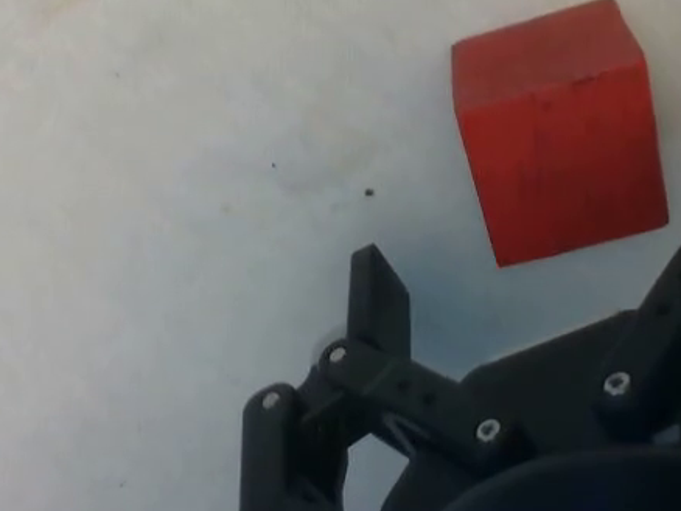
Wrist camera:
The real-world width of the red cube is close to 5 centimetres.
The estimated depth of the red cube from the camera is 24 centimetres.
